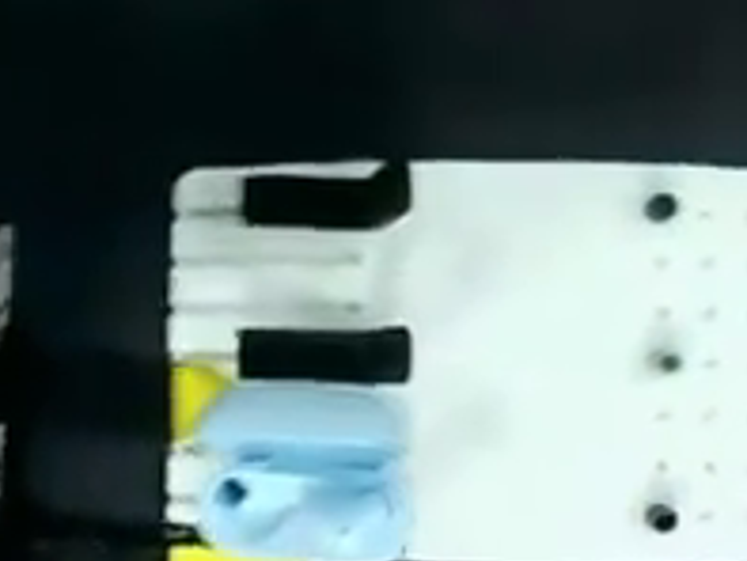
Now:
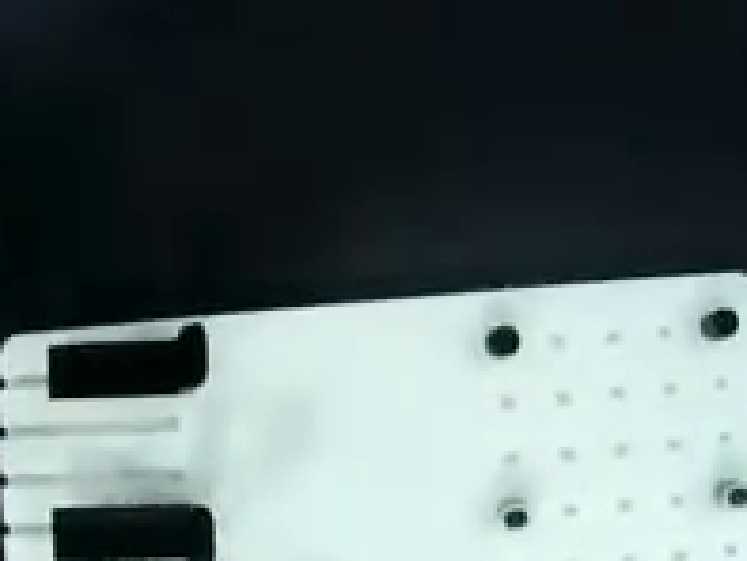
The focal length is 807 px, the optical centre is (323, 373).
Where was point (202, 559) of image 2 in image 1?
[395, 375]
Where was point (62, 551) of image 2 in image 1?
[246, 370]
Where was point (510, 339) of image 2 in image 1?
[666, 206]
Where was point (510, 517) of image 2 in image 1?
[660, 364]
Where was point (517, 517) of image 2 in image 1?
[666, 365]
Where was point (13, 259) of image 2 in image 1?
[174, 107]
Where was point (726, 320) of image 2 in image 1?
out of view
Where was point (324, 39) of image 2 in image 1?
out of view
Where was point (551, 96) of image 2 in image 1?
[701, 6]
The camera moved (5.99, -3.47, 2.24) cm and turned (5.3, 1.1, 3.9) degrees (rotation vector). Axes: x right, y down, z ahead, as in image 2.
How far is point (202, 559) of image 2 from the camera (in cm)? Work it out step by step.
Same point in image 1: (395, 375)
Lens distortion: small
Corrected for the turn = (395, 375) rotated by (-5.3, -1.1, -3.9) degrees = (382, 445)
Disparity in x = 382 - 202 = 180 px
Pixels from centre = 382 - 323 = 59 px
Depth = (focal length * move right - pixels from centre * move ahead) / disparity = (807 * 5.99 - 59 * 2.24) / 180 = (4833.93 - 132.16) / 180 = 4701.77 / 180 = 26.1 cm
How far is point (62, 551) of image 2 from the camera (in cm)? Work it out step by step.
Same point in image 1: (246, 370)
Lens distortion: too large to triangulate
Estimated depth ~ 27.5 cm
